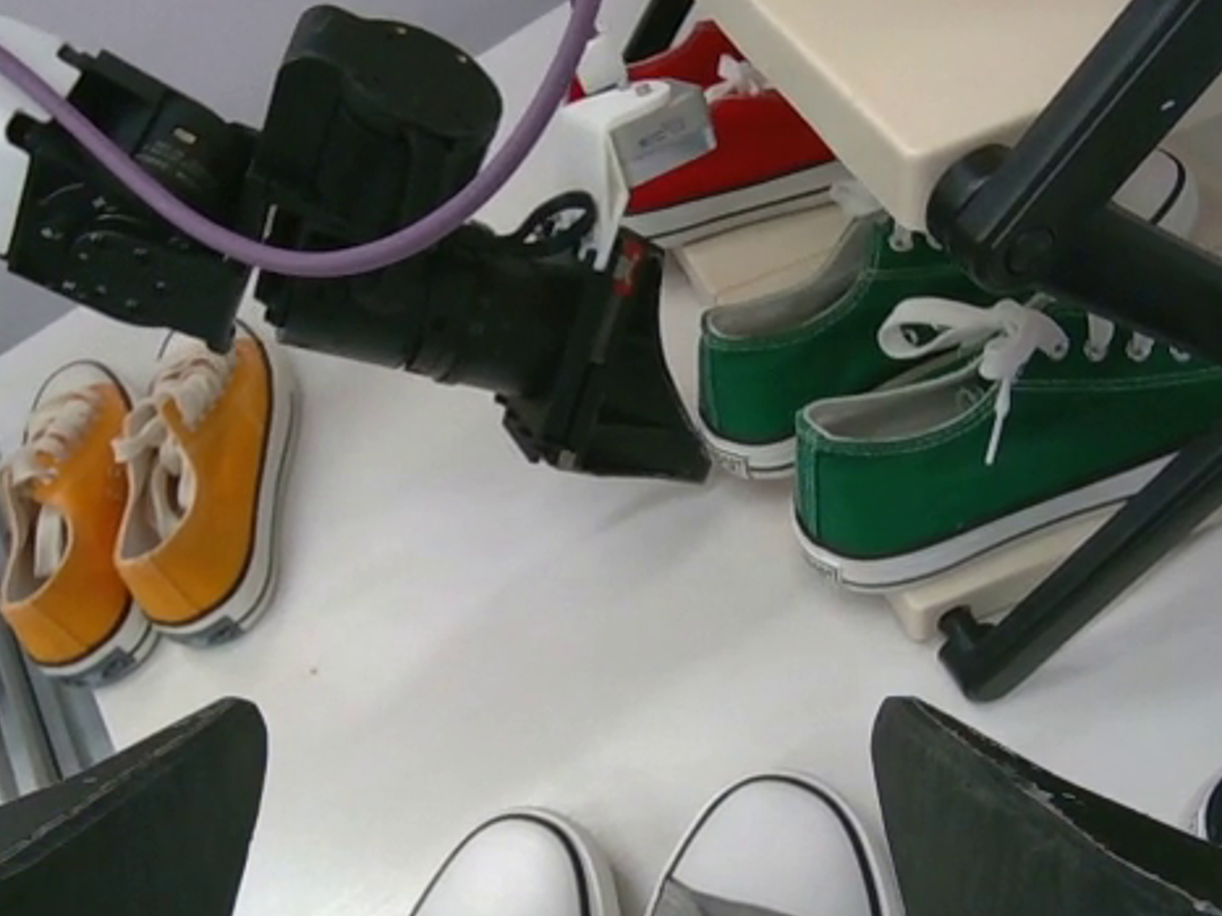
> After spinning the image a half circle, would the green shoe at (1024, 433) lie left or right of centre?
Left
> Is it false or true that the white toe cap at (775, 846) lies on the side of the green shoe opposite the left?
False
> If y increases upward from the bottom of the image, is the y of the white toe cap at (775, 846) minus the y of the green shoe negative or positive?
Negative
